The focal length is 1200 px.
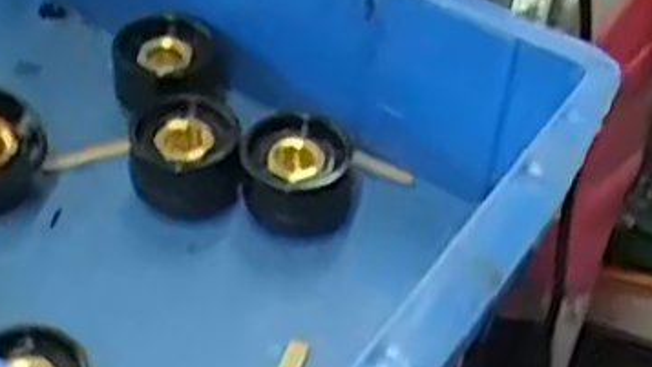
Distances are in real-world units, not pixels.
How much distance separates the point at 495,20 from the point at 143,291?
0.473 feet

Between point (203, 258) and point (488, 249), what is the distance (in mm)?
128

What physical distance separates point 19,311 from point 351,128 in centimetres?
13.8

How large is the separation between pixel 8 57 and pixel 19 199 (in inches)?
3.42

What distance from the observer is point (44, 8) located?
505mm

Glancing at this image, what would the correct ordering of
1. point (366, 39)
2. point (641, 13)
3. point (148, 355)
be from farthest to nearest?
point (641, 13) → point (366, 39) → point (148, 355)

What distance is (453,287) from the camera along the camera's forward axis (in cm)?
30.3

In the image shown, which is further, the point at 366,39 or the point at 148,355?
the point at 366,39

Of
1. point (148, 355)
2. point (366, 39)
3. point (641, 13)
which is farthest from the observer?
point (641, 13)

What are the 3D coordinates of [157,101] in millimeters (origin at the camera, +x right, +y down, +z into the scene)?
(-61, -30, 440)

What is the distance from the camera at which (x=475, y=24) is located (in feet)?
1.269

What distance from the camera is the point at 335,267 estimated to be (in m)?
0.407

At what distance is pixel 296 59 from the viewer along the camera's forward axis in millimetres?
442

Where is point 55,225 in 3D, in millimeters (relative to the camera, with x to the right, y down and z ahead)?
(-93, 14, 416)

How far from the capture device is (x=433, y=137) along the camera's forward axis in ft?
1.408

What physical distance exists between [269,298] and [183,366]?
1.55 inches

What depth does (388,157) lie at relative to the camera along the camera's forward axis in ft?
1.464

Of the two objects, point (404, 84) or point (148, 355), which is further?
point (404, 84)

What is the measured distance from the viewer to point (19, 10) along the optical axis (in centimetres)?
50.5

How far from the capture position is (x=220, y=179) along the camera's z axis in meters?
0.413

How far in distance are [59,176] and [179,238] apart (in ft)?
0.178

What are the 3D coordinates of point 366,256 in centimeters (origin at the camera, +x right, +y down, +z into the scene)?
(1.4, 2.5, 41.1)
